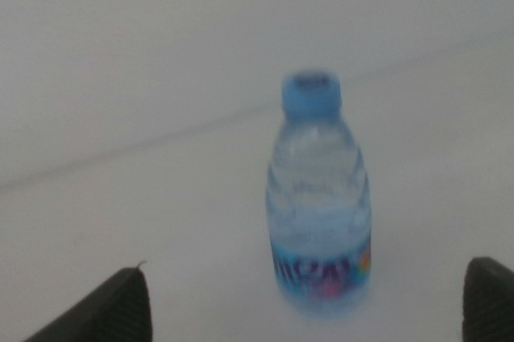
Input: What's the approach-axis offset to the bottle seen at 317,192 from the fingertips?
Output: Approx. 15.6 centimeters.
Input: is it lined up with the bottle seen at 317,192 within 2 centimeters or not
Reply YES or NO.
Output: NO.
